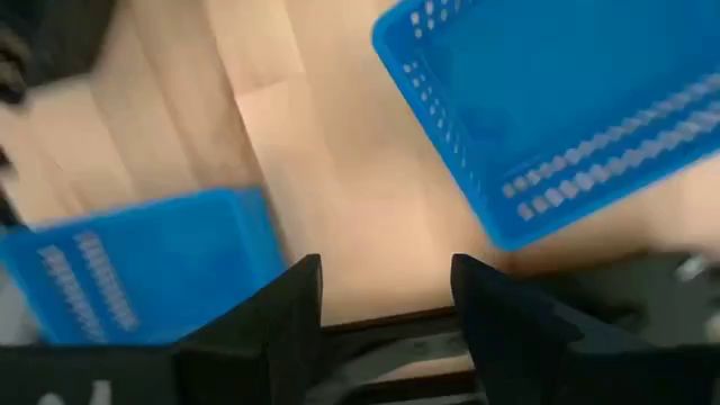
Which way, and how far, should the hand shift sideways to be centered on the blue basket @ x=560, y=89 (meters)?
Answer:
0.097 meters right
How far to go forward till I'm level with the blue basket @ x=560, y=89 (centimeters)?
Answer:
about 10.5 centimeters
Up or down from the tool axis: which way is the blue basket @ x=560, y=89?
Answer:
up
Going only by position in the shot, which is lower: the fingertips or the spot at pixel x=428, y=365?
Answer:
the spot at pixel x=428, y=365
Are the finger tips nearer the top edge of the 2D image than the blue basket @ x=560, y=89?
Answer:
no
